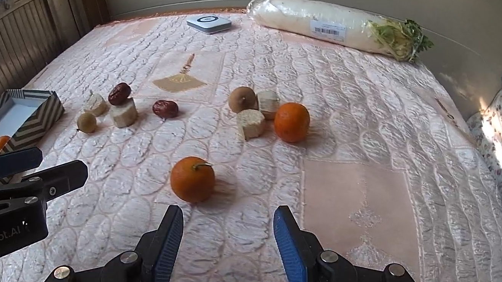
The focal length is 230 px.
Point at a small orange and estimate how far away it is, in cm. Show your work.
Location: (291, 124)
Endpoints: (291, 102), (291, 142)
Span in the image = 142 - 102 = 40 px
Physical span: about 3.3 cm
Distance from the camera = focal length * physical span / span in the image = 230 * 3.3 / 40 = 19.0 cm
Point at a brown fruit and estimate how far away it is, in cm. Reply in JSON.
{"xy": [122, 91], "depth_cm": 22.5}
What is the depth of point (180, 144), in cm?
21.3
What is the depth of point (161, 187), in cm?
18.2
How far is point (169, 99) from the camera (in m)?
0.262
